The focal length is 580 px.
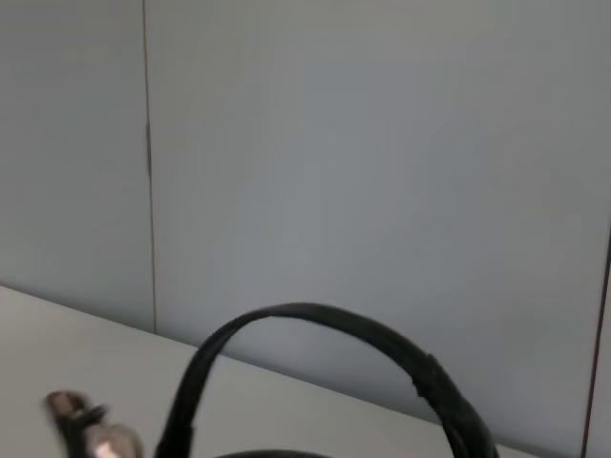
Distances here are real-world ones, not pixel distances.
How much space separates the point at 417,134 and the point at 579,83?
107 mm

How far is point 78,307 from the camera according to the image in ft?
2.12

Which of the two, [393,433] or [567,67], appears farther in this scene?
[393,433]

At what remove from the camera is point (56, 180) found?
0.62 metres

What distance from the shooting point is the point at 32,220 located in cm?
65.6

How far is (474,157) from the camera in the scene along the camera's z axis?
39.5 cm

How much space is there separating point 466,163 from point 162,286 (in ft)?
1.07

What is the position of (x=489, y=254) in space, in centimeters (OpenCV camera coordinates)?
(12.3, 1.7, 40.2)

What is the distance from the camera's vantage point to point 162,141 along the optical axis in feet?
1.77

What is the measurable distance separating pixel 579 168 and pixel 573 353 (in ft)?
0.40

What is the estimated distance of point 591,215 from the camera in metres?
0.36

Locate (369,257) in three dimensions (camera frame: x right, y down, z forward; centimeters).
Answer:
(4.6, 2.1, 45.2)

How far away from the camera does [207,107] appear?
1.657 ft

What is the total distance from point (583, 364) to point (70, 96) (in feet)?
1.70

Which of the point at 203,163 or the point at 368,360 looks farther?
the point at 203,163

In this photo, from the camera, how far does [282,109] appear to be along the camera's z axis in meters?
0.47

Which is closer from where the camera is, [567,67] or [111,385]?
[567,67]
